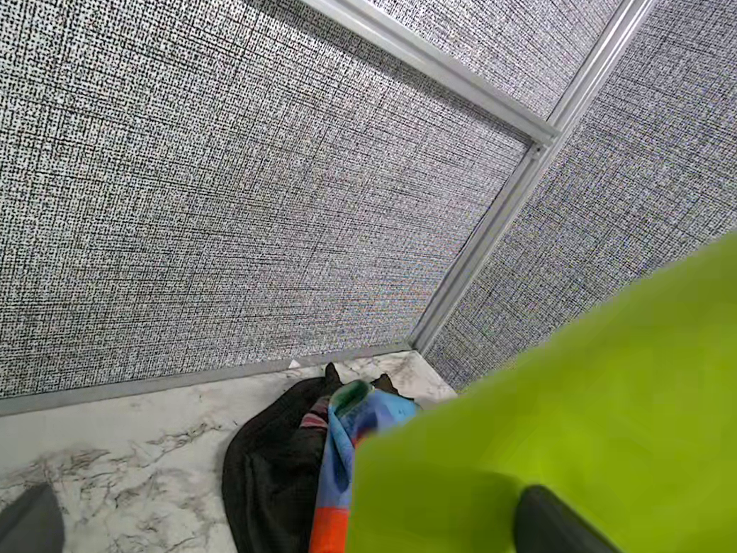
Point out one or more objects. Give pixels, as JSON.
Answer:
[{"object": "green cloth", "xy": [691, 429]}]

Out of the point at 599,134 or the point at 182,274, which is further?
the point at 599,134

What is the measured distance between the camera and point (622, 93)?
877mm

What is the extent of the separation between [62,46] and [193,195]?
0.199 meters

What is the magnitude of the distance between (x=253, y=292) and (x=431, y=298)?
0.488 metres

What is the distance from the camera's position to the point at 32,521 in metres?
0.078

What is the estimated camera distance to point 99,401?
0.501 m

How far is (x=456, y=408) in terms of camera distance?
115 mm

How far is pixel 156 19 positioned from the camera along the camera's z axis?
377 mm

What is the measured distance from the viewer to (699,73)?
819 mm

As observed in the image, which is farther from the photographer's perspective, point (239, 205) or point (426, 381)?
point (426, 381)

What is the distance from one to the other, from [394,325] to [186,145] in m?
0.629

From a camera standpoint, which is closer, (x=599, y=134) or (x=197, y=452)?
(x=197, y=452)

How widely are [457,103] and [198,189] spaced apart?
1.358ft

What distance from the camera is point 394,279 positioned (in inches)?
35.93

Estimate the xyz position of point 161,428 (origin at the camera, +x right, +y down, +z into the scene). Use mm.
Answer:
(-238, 163, 523)

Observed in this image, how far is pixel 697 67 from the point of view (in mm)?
820

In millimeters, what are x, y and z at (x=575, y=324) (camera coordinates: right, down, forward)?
(48, 10, 127)
